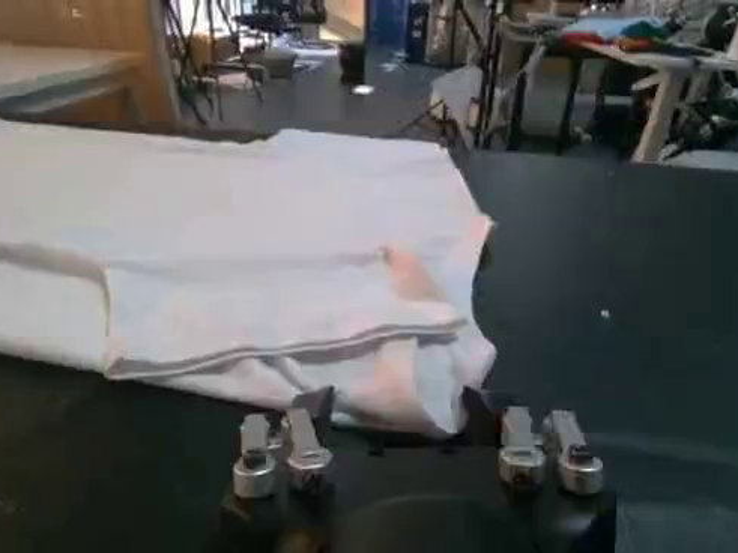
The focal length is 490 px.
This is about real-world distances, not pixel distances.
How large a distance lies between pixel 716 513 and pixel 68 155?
605 mm

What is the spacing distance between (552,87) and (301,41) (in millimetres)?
3128

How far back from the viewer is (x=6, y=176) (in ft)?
1.519

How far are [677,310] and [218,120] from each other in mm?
3807

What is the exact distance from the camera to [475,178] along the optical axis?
49.0cm

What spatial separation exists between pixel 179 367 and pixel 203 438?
0.040 m

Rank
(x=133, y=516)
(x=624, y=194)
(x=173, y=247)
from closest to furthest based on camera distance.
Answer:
(x=133, y=516), (x=173, y=247), (x=624, y=194)

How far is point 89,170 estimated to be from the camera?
0.481 metres

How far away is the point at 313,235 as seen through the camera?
1.207ft

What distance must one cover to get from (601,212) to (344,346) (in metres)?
0.302

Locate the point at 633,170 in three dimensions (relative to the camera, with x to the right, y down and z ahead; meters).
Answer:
(0.286, -0.114, 0.523)

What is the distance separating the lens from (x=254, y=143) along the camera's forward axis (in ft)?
1.854

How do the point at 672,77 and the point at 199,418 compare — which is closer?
the point at 199,418

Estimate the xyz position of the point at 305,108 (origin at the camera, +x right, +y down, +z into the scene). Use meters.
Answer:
(-0.525, -1.391, 4.093)

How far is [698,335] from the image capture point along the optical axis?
0.276 metres

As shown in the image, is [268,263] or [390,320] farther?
[268,263]

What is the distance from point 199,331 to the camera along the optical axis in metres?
0.254

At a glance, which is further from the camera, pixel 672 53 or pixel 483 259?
pixel 672 53

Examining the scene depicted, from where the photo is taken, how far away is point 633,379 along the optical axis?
24.4 centimetres

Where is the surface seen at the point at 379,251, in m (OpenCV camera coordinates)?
(0.007, -0.017, 0.337)

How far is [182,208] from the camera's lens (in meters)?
0.406

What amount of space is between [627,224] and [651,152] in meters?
1.344

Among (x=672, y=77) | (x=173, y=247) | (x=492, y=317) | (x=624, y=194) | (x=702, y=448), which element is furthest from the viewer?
(x=672, y=77)
